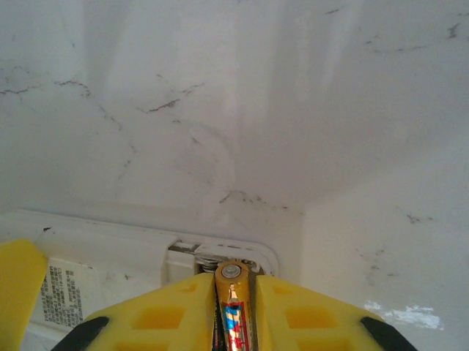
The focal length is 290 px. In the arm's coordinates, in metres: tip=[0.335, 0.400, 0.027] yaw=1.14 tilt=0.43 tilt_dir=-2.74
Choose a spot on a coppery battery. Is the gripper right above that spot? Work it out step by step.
Coppery battery: at (231, 279)
Going straight down, the gripper lands at: (236, 288)
Offset right in the image ≈ 0.001 m
Offset up in the image ≈ 0.006 m
Image right, in the arm's axes = (cos(yaw), sin(yaw)) = (cos(1.14), sin(1.14)) = (0.418, 0.909)
Image up, in the arm's axes = (-sin(yaw), cos(yaw)) = (-0.909, 0.418)
Move = offset right * image right + offset up * image up = 0.001 * (0.418, 0.909) + 0.006 * (-0.909, 0.418) = (-0.005, 0.003) m
Target = tip + move = (0.335, 0.400) + (-0.005, 0.003) = (0.330, 0.403) m
Distance to move = sqrt((-0.005)^2 + 0.003^2) = 0.006 m
Lined up (within 0.02 m)? 0.006 < 0.02, so yes
